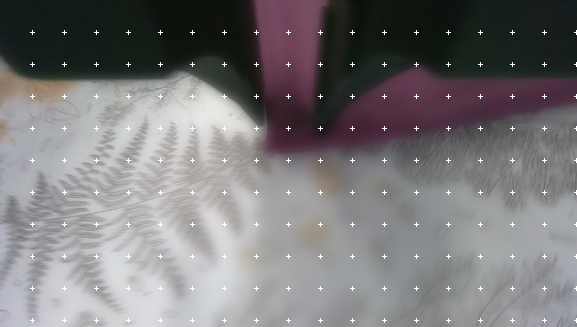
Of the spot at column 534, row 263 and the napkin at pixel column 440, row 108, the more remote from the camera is the napkin at pixel column 440, row 108.
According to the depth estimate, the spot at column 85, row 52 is three centimetres from the camera.
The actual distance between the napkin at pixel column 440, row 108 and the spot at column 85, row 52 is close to fifteen centimetres.
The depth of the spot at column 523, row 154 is thirteen centimetres.
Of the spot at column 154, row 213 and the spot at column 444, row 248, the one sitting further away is the spot at column 154, row 213.
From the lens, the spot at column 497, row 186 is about thirteen centimetres away.
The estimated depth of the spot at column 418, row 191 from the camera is thirteen centimetres.
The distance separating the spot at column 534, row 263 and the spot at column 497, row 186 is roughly three centimetres.
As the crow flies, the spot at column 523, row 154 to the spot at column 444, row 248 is six centimetres.
